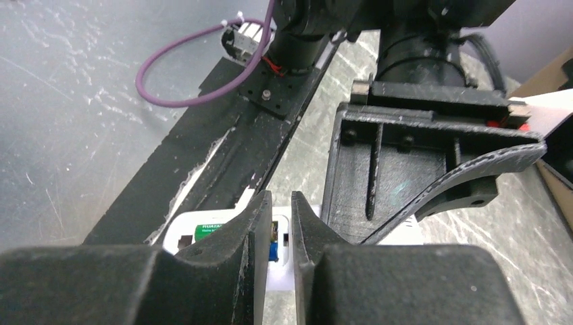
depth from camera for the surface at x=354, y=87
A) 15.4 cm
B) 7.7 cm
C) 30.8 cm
A
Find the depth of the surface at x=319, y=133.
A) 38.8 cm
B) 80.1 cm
A
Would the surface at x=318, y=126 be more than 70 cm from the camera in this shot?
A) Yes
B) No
B
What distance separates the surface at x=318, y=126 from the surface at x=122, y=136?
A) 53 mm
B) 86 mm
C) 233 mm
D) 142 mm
C
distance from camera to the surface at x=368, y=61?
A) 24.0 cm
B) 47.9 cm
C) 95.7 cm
B
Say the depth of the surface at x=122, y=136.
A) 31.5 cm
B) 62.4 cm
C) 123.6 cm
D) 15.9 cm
A
